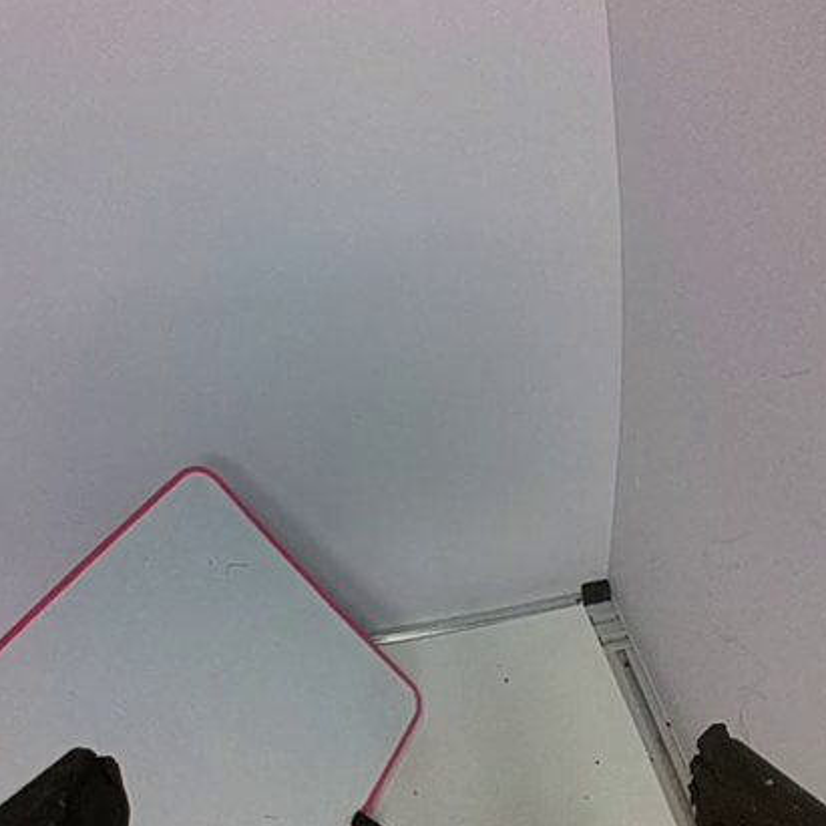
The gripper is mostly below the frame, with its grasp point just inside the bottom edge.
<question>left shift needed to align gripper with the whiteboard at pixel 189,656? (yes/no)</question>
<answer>yes</answer>
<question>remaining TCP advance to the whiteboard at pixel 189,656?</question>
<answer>0.279 meters</answer>
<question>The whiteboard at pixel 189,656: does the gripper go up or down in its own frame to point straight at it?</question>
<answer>down</answer>
